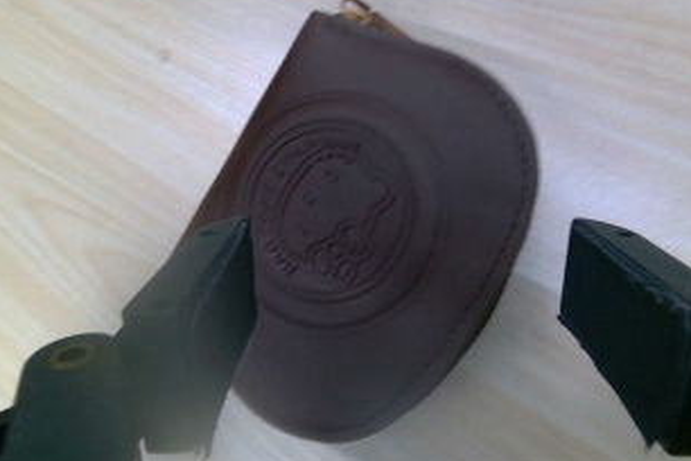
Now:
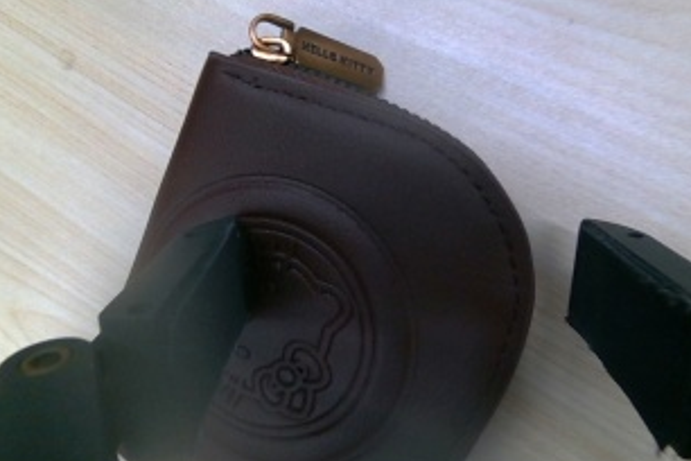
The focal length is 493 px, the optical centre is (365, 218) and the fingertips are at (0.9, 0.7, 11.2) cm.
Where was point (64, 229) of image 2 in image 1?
[143, 180]
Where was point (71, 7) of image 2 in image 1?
[171, 20]
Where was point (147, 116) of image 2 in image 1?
[221, 91]
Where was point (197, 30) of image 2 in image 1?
[269, 30]
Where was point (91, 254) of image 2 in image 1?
[163, 198]
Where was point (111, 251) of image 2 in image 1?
[181, 195]
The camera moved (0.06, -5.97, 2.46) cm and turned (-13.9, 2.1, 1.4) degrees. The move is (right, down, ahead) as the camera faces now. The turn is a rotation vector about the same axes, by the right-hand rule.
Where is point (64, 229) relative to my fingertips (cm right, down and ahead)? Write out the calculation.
In image 1: (143, 180)
Lens distortion: small
With the camera's turn undone = (143, 180) rotated by (13.9, -2.1, -1.4) degrees = (107, 59)
Disparity in y = 59 − 229 = -170 px
Pixels from centre = 59 − 218 = -159 px
Depth = (focal length × move down − pixels from centre × move ahead) / disparity = (493 × (-5.97) − (-159) × 2.46) / (-170) = (-2943.21 − (-391.14)) / (-170) = -2552.07 / (-170) = 15.0 cm
Right of the camera = (x − centre x) × depth / focal length = (64 − 365) × 15.0 / 493 = -9.2 cm
Down from the camera = (y − centre y) × depth / focal length = (229 − 218) × 15.0 / 493 = 0.3 cm
Offset = (right, down, depth) − fingertips = (-9.2, 0.3, 15.0) − (0.9, 0.7, 11.2) = (-10.1, -0.4, 3.8) cm
Would the fingertips close on that exact spot? no
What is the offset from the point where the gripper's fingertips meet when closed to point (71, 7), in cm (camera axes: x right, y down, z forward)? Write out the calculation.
In image 1: (171, 20)
Lens distortion: small
With the camera's turn undone = (171, 20) rotated by (13.9, -2.1, -1.4) degrees = (113, -136)
Disparity in y = -136 − 7 = -143 px
Pixels from centre = -136 − 218 = -354 px
Depth = (focal length × move down − pixels from centre × move ahead) / disparity = (493 × (-5.97) − (-354) × 2.46) / (-143) = (-2943.21 − (-870.84)) / (-143) = -2072.37 / (-143) = 14.5 cm
Right of the camera ≈ -8.8 cm
Down from the camera ≈ -6.3 cm
Offset = (right, down, depth) − fingertips = (-8.8, -6.3, 14.5) − (0.9, 0.7, 11.2) = (-9.7, -7.0, 3.3) cm
Would the fingertips close on that exact spot? no
